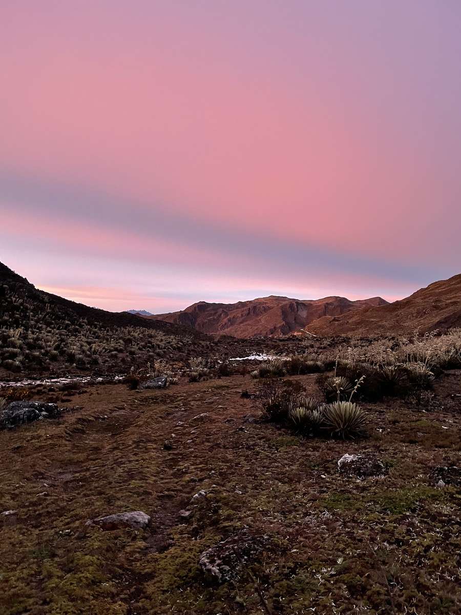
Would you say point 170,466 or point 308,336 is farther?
point 308,336

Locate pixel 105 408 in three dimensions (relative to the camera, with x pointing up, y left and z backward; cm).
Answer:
(-368, 455, -1178)

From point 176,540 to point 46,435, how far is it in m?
6.04

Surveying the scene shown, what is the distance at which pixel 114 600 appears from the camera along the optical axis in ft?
10.4

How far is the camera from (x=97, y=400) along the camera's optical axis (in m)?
13.3

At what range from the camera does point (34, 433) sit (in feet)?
28.9

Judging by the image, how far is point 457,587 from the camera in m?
2.84

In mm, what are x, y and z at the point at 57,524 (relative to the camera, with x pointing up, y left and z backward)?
(-3084, 2471, -4617)

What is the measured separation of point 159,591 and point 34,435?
7.02 meters

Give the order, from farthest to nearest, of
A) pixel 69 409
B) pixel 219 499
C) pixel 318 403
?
1. pixel 69 409
2. pixel 318 403
3. pixel 219 499

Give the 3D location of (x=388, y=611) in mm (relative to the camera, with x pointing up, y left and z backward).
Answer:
(-2507, -1299, -2672)

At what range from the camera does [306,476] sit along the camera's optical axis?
553 centimetres

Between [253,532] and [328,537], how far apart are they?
883 millimetres

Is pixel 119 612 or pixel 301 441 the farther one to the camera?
pixel 301 441

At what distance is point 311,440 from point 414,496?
120 inches

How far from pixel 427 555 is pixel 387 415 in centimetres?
579

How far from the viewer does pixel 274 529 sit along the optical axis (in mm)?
4027

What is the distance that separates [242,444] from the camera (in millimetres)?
7387

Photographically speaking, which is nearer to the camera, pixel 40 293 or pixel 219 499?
pixel 219 499

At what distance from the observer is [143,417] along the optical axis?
10.5 meters

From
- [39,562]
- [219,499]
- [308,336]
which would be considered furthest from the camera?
[308,336]

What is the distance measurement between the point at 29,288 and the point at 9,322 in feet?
65.4

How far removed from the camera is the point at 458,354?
1456 centimetres
